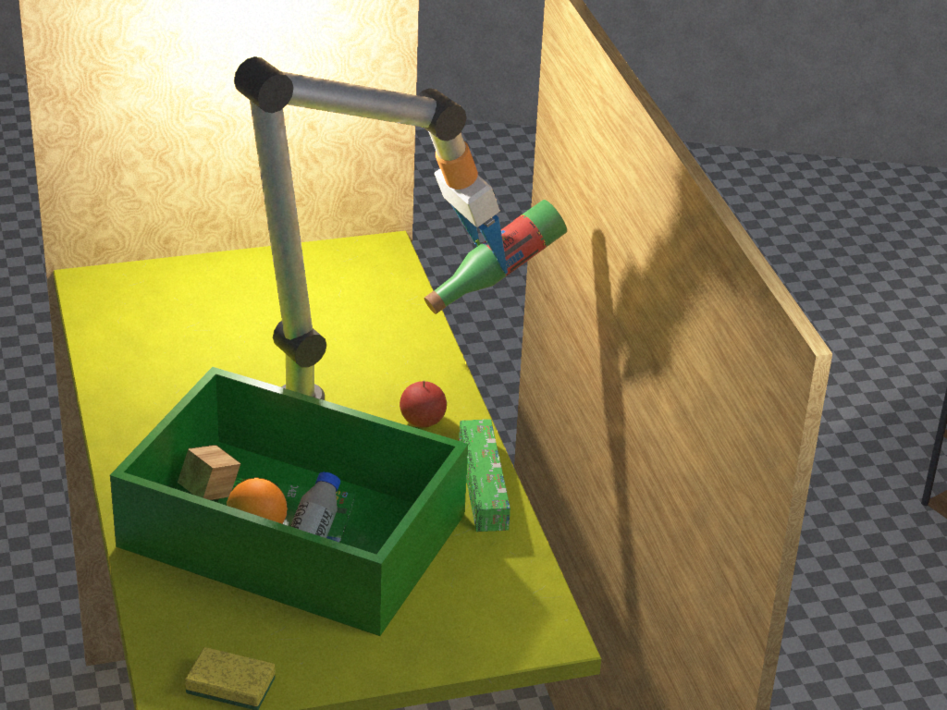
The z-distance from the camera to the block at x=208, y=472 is 8.6ft.
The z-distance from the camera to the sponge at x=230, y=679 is 7.8ft.
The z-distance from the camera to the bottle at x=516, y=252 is 9.6ft.
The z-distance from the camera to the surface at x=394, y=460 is 8.8ft.
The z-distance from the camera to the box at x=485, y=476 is 8.8ft.
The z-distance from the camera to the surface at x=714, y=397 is 8.5ft.
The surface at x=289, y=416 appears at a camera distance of 8.9ft.
